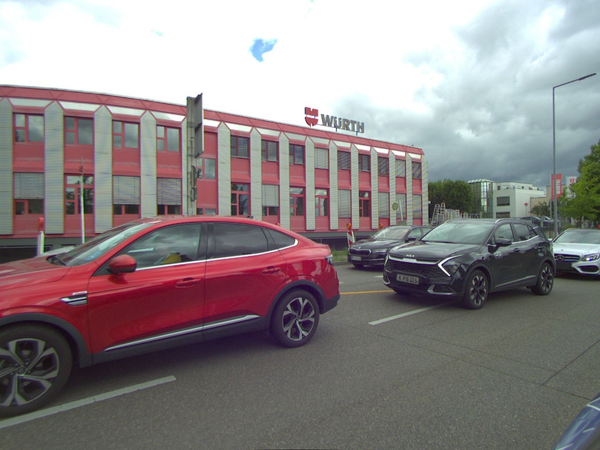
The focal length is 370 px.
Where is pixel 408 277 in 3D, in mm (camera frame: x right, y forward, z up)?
(2027, 6959, -935)

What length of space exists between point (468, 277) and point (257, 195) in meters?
18.1

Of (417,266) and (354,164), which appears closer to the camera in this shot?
(417,266)

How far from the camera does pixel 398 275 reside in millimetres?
7125

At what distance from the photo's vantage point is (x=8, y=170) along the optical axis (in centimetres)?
1775

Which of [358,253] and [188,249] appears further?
[358,253]

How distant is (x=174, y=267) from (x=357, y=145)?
1037 inches

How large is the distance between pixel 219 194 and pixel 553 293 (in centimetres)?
1758

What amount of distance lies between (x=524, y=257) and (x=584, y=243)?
17.7 ft

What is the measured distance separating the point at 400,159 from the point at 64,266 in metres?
30.5

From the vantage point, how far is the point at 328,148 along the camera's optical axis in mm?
26857

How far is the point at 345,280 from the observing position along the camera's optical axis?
958cm

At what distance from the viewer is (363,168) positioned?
95.3 feet

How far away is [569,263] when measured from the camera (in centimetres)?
1075

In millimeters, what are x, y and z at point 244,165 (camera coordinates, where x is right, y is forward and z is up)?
(-3452, 23136, 3553)

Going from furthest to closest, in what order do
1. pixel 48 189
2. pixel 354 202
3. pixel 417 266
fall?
1. pixel 354 202
2. pixel 48 189
3. pixel 417 266

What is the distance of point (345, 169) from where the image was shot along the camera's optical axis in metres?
27.9

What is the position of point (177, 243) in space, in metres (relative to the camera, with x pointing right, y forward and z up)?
(-1.38, 4.19, -0.21)

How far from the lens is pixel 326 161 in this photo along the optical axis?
2677 centimetres

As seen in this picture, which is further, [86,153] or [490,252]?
[86,153]

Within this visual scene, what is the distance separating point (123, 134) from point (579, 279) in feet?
80.3

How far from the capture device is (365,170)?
2914cm

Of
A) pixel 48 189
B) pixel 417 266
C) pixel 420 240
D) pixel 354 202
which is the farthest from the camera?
pixel 354 202
